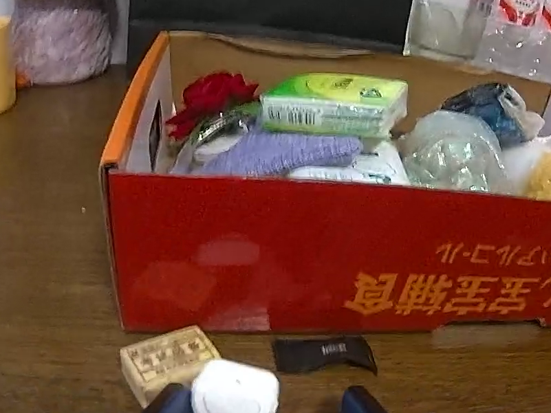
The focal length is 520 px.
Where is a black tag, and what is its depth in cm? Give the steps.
Pixel: (325, 354)
Endpoints: (272, 354), (373, 354)
Size in pixels = 373 − 272 = 101 px
Real size ≈ 3.9 cm
Distance = focal length × real size ÷ size in pixels = 520 × 3.9 ÷ 101 = 20.1 cm
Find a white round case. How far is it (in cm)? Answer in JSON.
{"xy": [235, 403], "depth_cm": 15.0}
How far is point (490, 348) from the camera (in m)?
0.210
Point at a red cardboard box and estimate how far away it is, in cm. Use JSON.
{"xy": [408, 258], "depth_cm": 18.4}
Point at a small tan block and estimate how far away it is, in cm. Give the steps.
Pixel: (168, 361)
Endpoints: (125, 381), (210, 338)
Size in pixels = √((210 − 125)² + (381 − 338)²) = 95 px
Real size ≈ 3.4 cm
Distance = focal length × real size ÷ size in pixels = 520 × 3.4 ÷ 95 = 18.6 cm
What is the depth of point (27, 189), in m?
0.283
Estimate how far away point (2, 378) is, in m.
0.172
